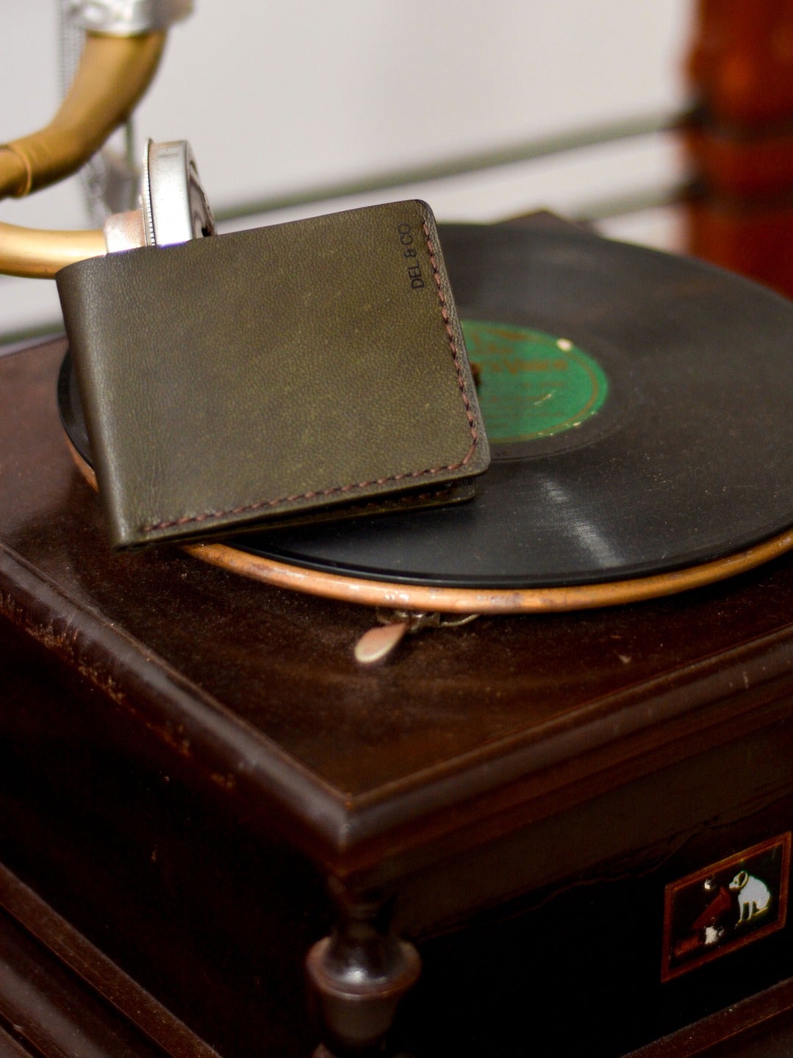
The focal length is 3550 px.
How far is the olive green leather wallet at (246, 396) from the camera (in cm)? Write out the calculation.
Opposite edges: (83, 410), (463, 336)
Actual span: about 11.7 cm
Span in pixels = sqrt((463 - 83)^2 + (410 - 336)^2) = 387 px
Distance from the camera = focal length * actual span / span in pixels = 3550 * 11.7 / 387 = 107.3 cm
